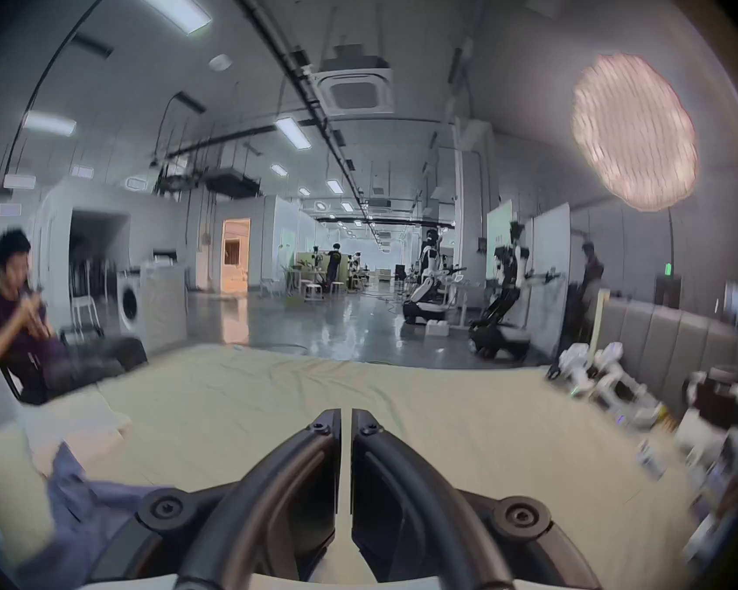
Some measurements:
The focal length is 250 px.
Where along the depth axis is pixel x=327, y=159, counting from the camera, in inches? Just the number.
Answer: 248.4
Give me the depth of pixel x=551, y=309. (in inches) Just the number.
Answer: 98.5
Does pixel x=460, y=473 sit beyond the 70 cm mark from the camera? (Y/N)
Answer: N.
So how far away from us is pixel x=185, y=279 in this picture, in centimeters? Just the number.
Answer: 206.1
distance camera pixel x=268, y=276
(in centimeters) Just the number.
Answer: 646.2
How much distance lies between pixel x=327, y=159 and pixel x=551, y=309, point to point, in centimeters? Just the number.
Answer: 646.2
